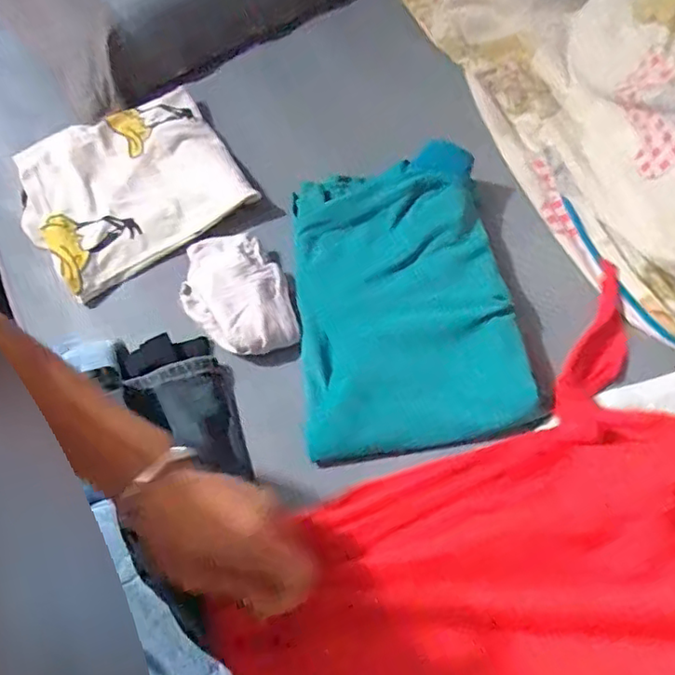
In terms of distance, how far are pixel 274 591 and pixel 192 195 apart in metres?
0.475

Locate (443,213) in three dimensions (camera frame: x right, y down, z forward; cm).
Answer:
(11.3, -13.3, 63.3)

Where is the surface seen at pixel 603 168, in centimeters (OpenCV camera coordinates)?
(29.3, -18.8, 65.7)

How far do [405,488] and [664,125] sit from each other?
1.421 ft

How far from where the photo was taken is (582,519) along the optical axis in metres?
0.429

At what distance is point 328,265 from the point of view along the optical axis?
61.8 cm

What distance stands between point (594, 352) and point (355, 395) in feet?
0.782

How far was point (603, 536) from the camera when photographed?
41.7 centimetres

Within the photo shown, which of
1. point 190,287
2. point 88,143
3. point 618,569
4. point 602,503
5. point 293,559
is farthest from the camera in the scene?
point 88,143

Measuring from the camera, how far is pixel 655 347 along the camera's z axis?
594mm

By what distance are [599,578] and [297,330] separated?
1.112 ft

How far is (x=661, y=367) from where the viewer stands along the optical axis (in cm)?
58.5

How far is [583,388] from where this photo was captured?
1.899 feet

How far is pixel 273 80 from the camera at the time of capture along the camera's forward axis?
34.96 inches

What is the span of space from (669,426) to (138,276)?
0.525 m

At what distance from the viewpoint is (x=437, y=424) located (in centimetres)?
55.1

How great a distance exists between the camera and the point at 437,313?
0.590 m

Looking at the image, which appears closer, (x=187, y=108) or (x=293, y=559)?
(x=293, y=559)

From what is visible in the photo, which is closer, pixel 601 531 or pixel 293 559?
pixel 293 559

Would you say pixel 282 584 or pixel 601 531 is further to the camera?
pixel 601 531

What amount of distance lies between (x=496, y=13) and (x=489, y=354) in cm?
48.1

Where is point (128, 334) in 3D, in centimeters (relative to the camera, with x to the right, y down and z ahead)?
(-23.0, -0.3, 64.1)

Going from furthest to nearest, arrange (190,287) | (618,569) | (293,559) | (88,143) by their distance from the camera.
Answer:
(88,143) > (190,287) > (618,569) > (293,559)
